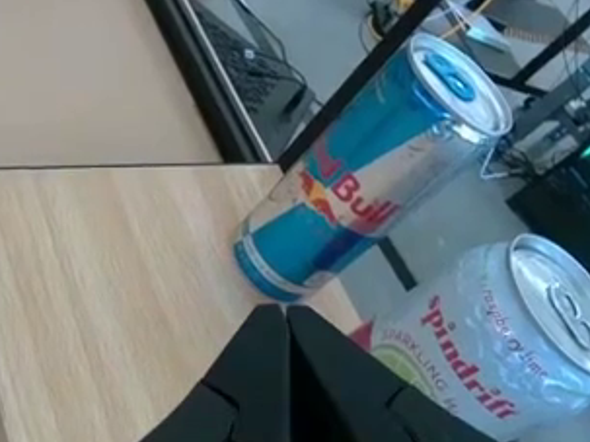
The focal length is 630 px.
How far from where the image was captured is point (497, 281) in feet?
0.725

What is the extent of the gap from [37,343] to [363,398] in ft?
0.654

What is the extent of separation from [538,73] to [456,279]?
10.656 ft

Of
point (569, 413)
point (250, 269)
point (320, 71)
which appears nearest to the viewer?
point (569, 413)

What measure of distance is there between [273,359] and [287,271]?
0.223 m

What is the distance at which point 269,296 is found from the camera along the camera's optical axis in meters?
0.325

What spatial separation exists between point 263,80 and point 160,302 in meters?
0.783

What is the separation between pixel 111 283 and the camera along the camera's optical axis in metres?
0.274

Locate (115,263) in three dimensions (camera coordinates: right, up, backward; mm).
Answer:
(-82, -20, -282)

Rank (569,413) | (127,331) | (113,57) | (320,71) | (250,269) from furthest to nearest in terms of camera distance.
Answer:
1. (320,71)
2. (113,57)
3. (250,269)
4. (127,331)
5. (569,413)

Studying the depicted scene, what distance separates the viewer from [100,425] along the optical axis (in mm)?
234

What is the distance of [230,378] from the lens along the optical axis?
7.6cm

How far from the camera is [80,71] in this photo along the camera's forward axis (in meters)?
0.418

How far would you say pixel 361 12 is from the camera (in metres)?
2.978

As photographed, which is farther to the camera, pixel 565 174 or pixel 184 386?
pixel 565 174

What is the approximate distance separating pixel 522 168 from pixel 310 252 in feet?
8.912

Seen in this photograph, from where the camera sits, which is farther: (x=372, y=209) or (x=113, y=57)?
(x=113, y=57)

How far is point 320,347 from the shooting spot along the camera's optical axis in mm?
87

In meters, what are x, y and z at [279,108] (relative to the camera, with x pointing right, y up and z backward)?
(-0.028, 0.181, -1.017)

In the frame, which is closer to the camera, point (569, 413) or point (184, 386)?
point (569, 413)

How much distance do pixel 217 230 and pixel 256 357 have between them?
0.253 meters

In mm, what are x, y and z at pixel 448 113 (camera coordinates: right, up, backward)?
(57, 40, -246)

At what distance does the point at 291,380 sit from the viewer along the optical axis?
0.277 feet
